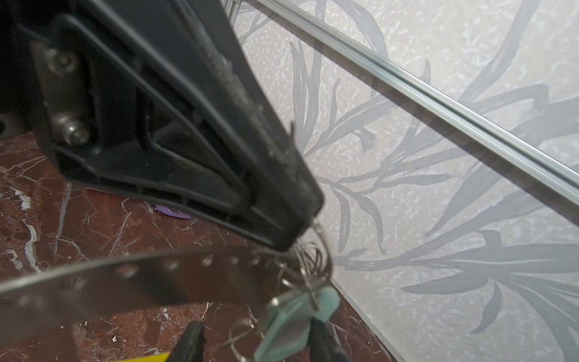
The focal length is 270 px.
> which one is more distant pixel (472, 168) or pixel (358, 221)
Pixel (358, 221).
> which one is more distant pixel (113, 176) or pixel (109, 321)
Pixel (109, 321).
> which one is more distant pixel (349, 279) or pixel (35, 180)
Pixel (349, 279).
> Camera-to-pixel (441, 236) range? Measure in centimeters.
51.8 cm.
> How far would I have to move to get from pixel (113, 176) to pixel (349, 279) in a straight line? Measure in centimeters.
62.4 cm.
